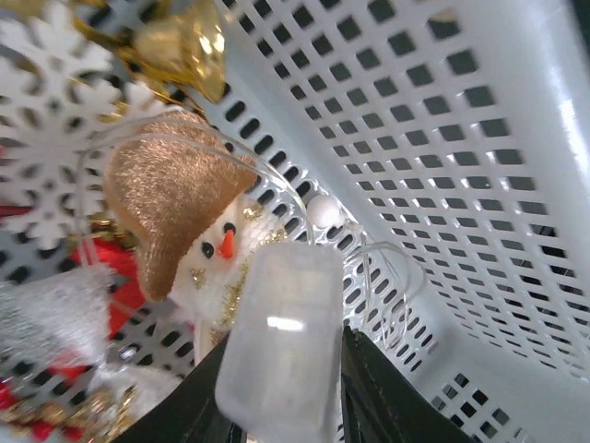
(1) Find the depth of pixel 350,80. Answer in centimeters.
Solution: 12.2cm.
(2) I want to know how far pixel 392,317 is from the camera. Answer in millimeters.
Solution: Close to 215mm.
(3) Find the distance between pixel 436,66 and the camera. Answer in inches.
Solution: Around 3.8in.
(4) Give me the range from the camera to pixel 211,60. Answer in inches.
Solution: Approximately 5.4in.
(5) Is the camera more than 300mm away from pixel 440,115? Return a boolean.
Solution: False
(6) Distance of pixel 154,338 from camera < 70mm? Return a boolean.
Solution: False
